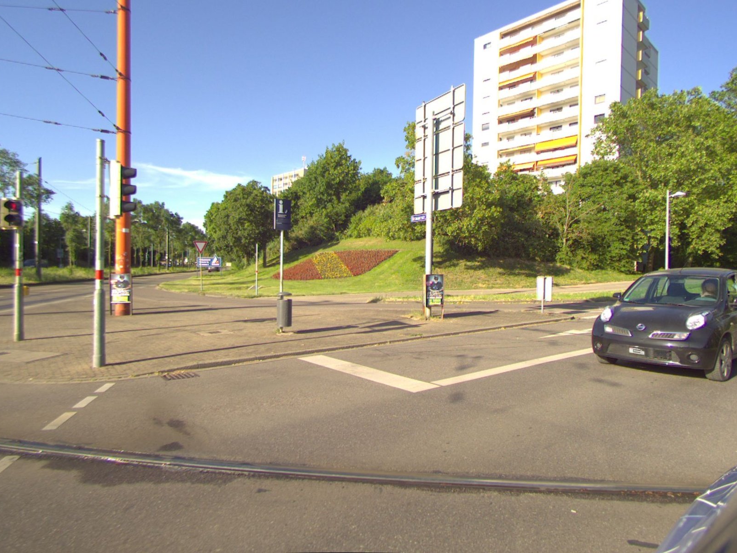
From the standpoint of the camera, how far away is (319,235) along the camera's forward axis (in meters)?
49.7

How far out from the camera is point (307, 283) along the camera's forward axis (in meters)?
32.7

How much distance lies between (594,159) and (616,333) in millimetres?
48281

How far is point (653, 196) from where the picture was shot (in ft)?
140

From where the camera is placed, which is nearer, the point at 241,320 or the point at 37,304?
the point at 241,320

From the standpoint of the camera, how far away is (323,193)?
4773cm

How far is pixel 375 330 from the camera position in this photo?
10.7 metres

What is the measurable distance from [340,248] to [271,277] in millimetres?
9197

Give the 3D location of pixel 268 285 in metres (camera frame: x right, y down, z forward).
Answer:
(-6.93, 0.60, 31.25)

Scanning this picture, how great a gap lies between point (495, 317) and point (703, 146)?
42.7 meters

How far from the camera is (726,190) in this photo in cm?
4412

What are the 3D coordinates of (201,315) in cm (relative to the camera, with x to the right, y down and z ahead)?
(-507, 116, 1365)

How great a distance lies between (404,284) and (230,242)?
60.0 ft

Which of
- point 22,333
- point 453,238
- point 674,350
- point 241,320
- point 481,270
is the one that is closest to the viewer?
point 674,350

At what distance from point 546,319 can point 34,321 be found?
14.3 meters

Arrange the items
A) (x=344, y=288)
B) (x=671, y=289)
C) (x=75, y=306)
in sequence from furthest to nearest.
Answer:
(x=344, y=288) > (x=75, y=306) > (x=671, y=289)

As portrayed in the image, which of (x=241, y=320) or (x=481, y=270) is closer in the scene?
(x=241, y=320)

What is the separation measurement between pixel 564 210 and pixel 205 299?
1249 inches

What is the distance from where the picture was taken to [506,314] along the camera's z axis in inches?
545

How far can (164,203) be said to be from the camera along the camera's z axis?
65.5 m

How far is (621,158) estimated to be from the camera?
4559 cm

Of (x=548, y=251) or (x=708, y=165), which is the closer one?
(x=548, y=251)

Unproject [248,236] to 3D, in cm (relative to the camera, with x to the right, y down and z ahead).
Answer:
(-1106, -352, 4127)
